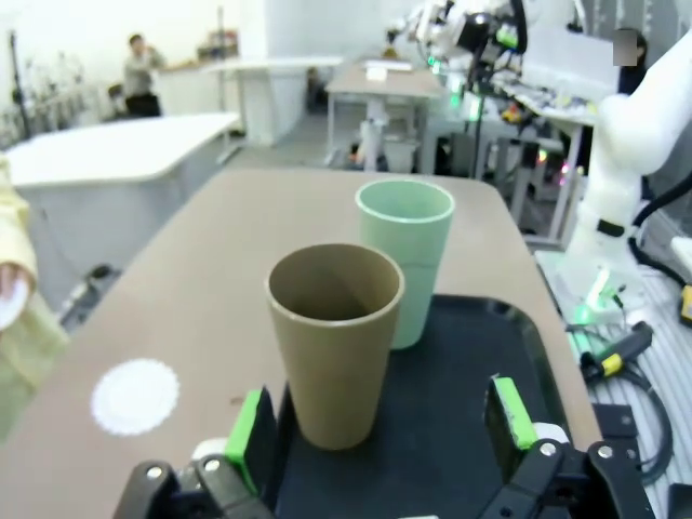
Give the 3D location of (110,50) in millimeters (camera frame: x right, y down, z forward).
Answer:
(-2846, -2612, 3684)

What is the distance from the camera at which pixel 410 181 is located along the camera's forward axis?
370mm

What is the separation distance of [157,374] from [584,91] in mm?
2153

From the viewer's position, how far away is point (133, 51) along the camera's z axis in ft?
10.985

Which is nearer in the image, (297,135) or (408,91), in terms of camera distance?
(408,91)

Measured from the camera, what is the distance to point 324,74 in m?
4.304

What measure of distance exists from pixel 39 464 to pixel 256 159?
133.37 inches

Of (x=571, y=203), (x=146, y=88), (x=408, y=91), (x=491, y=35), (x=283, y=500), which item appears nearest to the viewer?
(x=283, y=500)

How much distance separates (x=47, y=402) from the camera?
1.055 feet

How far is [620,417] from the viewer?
1.486ft

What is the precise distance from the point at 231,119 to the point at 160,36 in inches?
141.60

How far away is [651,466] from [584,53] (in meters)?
1.955

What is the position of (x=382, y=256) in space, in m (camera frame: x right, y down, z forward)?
(0.025, -0.006, 0.269)

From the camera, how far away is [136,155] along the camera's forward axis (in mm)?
1004

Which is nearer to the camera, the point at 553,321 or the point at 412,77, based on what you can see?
the point at 553,321

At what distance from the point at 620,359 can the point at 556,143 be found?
2463mm

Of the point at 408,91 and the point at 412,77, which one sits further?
the point at 412,77

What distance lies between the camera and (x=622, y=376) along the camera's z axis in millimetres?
529

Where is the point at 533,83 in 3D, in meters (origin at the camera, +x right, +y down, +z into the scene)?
(1.035, -1.000, 1.847)

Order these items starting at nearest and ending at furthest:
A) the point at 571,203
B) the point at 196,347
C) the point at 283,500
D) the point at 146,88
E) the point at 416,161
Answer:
1. the point at 283,500
2. the point at 196,347
3. the point at 571,203
4. the point at 416,161
5. the point at 146,88

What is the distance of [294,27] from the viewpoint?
12.105 feet

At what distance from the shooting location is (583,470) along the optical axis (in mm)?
82

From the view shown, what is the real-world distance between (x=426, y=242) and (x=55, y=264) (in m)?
2.048
